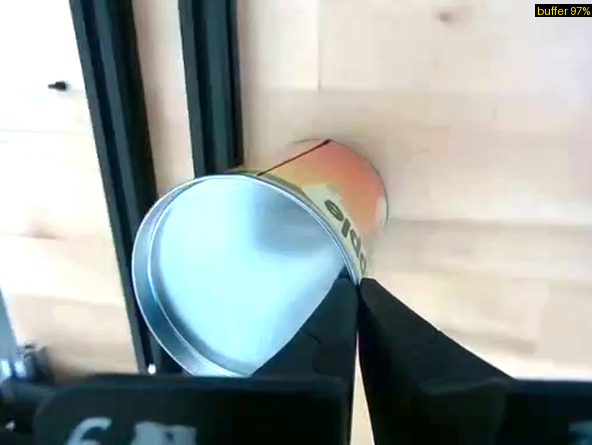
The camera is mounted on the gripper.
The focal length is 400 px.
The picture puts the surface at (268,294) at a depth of 5.3in.
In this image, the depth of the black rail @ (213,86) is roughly 7.6in.
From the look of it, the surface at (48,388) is 11.4in from the camera.
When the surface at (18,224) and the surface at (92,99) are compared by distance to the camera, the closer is the surface at (92,99).
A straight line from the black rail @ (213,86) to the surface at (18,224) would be 6.9in long.
